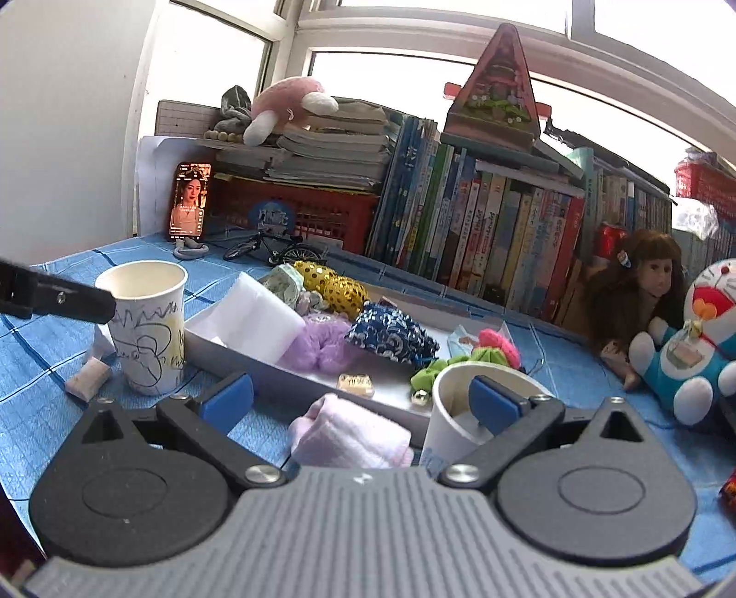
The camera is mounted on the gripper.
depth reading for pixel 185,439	0.066 m
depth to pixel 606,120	0.564 m
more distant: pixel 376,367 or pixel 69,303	Pixel 376,367
